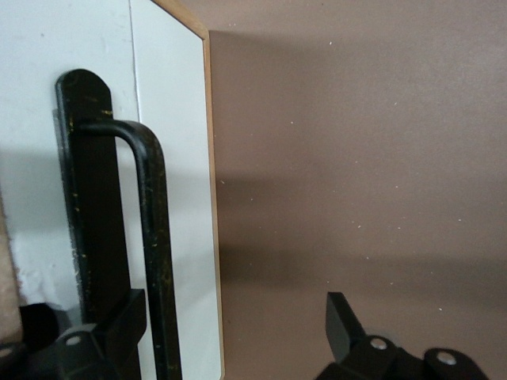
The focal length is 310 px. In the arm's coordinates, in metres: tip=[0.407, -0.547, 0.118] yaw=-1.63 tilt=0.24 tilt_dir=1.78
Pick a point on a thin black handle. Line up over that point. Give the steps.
Thin black handle: at (150, 237)
Going straight down, the gripper lands at: (276, 239)
Offset right in the picture: about -0.025 m
Offset up in the picture: about 0.050 m
Picture right, in the arm's axes = (cos(yaw), sin(yaw)) = (cos(-1.63), sin(-1.63)) = (-0.059, -0.998)
Picture up, in the arm's axes = (-sin(yaw), cos(yaw)) = (0.998, -0.059)
Move = offset right * picture right + offset up * picture up = -0.025 * (-0.059, -0.998) + 0.050 * (0.998, -0.059) = (0.051, 0.022) m
Goal = tip + move = (0.407, -0.547) + (0.051, 0.022) = (0.458, -0.525) m
Distance to move = sqrt(0.051^2 + 0.022^2) = 0.056 m
Already lined up (within 0.02 m)? 0.056 >= 0.02, so no
